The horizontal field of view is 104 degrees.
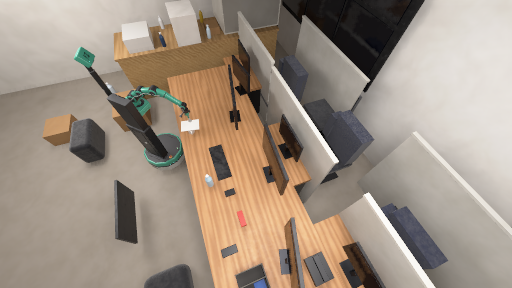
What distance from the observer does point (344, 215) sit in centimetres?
206.5

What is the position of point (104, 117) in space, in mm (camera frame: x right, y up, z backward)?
(-2714, 475, -3646)

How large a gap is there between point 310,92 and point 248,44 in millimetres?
1351

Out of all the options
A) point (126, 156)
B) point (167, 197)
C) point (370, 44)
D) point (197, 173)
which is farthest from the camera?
point (126, 156)

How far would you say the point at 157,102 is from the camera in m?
3.869

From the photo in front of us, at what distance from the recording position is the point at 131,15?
3638 millimetres

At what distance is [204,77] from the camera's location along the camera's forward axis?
3180 mm

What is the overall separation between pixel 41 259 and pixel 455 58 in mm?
4964

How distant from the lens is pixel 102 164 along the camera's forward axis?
3151 mm

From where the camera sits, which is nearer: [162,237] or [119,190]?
[119,190]

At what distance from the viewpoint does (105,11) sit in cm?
346.2

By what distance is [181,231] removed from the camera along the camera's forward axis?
8.736ft

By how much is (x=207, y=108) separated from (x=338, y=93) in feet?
6.222

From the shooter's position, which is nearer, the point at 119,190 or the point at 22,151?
the point at 119,190

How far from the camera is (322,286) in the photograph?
5.803 feet

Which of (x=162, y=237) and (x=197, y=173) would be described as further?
(x=162, y=237)

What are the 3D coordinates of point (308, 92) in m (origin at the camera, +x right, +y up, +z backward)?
(0.962, 0.943, -3.728)

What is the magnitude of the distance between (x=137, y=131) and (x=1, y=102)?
360.5 centimetres

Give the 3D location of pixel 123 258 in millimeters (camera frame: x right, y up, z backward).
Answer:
(-1617, -1398, -2484)

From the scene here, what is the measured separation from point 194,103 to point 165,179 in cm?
121.6

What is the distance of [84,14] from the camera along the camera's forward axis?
3.394 meters

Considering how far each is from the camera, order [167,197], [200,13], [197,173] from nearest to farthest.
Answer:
1. [197,173]
2. [167,197]
3. [200,13]

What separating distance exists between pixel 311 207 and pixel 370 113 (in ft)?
5.313
